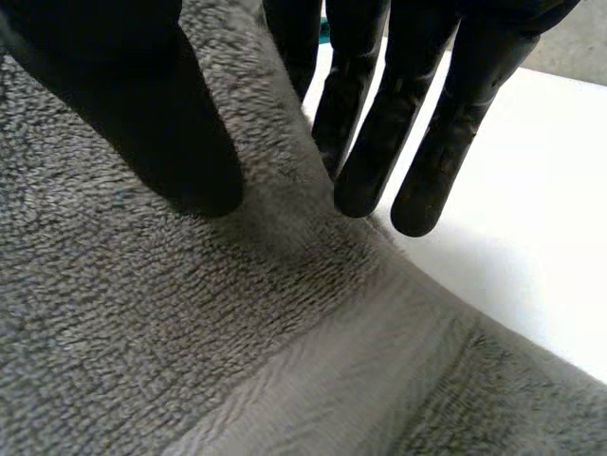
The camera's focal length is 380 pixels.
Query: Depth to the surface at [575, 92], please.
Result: 430 mm
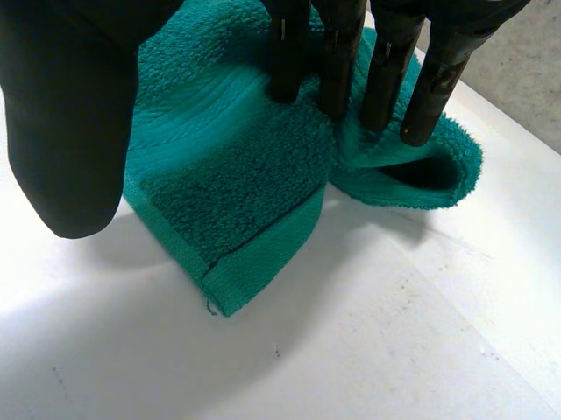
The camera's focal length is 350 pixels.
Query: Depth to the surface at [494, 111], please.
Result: 562 mm
